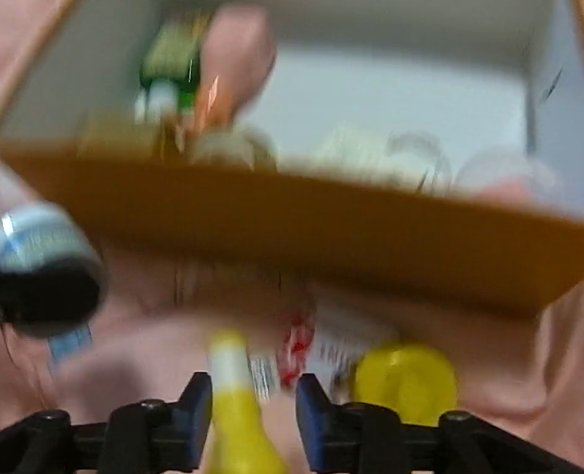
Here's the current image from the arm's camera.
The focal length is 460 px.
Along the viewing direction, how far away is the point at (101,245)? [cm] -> 28.9 centimetres
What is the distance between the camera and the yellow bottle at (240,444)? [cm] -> 12.4 centimetres
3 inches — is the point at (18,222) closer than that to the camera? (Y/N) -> N
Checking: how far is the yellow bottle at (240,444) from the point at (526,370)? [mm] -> 164 millimetres
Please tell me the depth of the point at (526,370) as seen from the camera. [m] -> 0.212 metres
